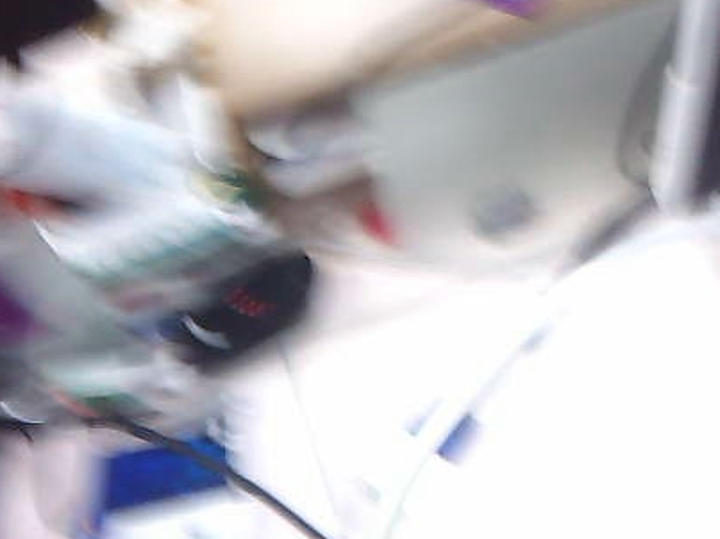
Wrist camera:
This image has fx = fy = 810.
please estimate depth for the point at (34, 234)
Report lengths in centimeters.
48.9 cm
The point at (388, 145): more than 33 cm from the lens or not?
Yes
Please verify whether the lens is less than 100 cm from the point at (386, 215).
Yes
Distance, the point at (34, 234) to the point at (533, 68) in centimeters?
31.5 cm
